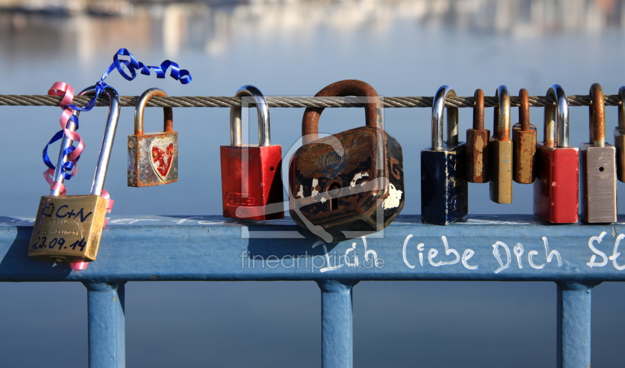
Report the depth value at the spot at pixel (453,268). Answer: 52.6 cm
Report the depth value at the curled ribbon at (67,132). Answer: 53.9 cm
Report the depth value at the blue ribbon at (103,84). Answer: 54.4 cm
Report the depth value at the navy blue padlock at (444,168). Answer: 51.6 cm
Report the depth value at the silver padlock at (598,166). Answer: 51.5 cm
Report the depth value at the brass padlock at (76,212). Answer: 50.3 cm
Find the depth of the red padlock at (556,166). Answer: 51.2 cm
Please give distance of the silver padlock at (598,166) from the curled ribbon at (67,132). Answer: 31.1 cm
